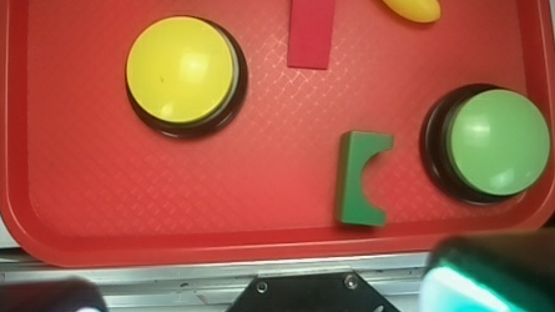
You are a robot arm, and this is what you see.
**If this photo were cropped to just its right half, would most of the tray at pixel column 96, row 190 survive the crop?**
no

**Were the photo reflected across its vertical midline, where would the tray at pixel column 96, row 190 end up, right or left?**
right

**Is less or more of the yellow button at pixel column 182, row 68 found on the photo's left half than on its right half?**
more

